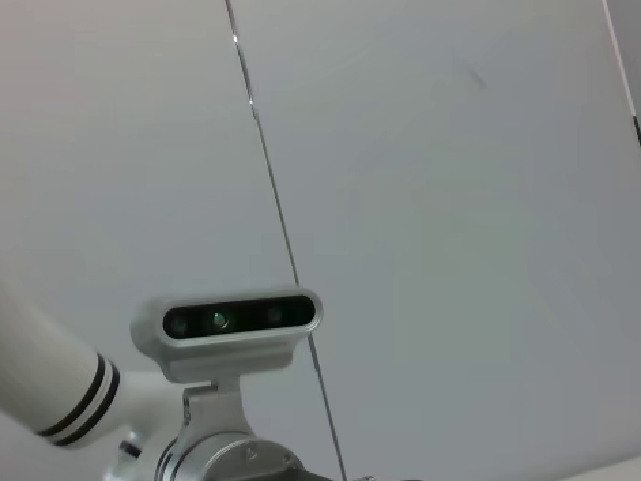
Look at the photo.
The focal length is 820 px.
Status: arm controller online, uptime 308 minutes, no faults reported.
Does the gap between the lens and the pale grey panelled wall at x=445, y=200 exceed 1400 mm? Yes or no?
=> No.
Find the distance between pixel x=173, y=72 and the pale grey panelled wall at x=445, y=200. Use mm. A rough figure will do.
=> About 306 mm.
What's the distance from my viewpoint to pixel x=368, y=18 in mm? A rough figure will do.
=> About 869 mm.
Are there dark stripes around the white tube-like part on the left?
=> Yes, two dark bands.
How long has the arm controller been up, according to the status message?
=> 308 minutes
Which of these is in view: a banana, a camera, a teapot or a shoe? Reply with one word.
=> Camera
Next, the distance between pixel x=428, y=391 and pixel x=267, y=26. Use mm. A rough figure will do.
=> About 409 mm.
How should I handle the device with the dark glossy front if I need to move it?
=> Hold it by its pale casing and avoid touching the glossy front so you don't smudge the lenses.
